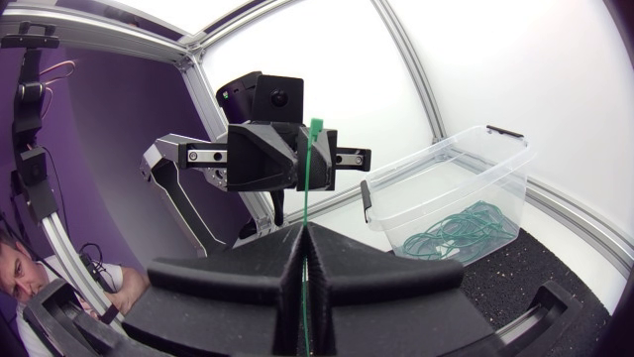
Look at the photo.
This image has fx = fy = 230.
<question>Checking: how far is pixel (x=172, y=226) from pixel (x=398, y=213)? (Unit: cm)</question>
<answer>Approx. 174 cm</answer>
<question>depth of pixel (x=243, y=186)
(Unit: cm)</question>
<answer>Approx. 16 cm</answer>
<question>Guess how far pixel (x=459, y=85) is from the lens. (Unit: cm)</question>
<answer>Approx. 50 cm</answer>
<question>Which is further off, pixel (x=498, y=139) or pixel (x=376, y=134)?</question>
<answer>Pixel (x=376, y=134)</answer>
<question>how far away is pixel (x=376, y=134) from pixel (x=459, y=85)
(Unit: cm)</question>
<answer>Approx. 34 cm</answer>
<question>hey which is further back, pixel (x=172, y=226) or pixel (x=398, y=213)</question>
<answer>Pixel (x=172, y=226)</answer>
